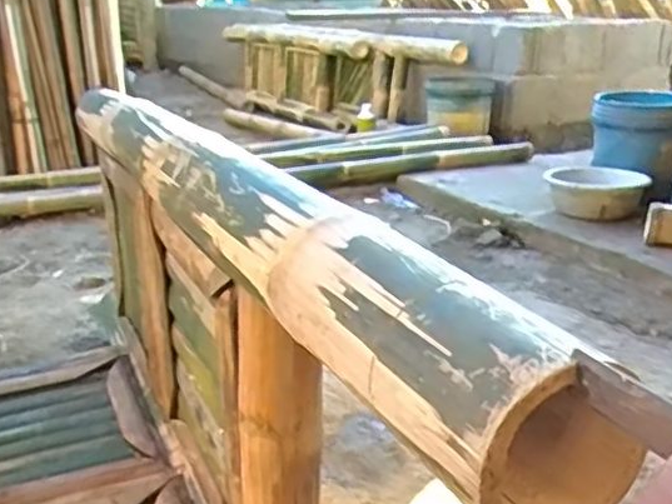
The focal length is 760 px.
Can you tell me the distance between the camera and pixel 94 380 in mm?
1274

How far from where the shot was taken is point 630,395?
306 mm

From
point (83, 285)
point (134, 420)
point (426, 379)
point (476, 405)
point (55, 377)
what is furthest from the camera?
point (83, 285)

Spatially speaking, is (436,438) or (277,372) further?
(277,372)

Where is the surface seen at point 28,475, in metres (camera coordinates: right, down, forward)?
(-0.421, 0.306, 1.026)

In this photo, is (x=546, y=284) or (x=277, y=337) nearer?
(x=277, y=337)

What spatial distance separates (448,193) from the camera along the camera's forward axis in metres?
2.711

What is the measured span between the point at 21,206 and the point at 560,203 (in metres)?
1.871

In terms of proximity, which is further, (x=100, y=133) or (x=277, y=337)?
(x=100, y=133)

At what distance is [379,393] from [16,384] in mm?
1046

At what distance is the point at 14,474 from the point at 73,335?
693 mm

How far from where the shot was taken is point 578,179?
2417 millimetres

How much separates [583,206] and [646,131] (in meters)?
0.390

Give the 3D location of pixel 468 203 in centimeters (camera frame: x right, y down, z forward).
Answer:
(45.2, -16.6, 262.6)

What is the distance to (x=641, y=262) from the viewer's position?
2.162 metres

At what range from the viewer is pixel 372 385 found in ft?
1.361

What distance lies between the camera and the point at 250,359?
65.7 cm

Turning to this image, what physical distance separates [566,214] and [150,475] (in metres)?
1.783

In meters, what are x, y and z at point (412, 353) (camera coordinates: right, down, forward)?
(0.039, 0.052, 0.392)

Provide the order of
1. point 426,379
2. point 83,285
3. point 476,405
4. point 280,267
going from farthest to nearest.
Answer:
point 83,285, point 280,267, point 426,379, point 476,405

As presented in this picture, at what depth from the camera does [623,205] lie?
2.350 meters

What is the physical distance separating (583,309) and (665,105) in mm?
908

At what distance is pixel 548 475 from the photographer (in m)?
0.395
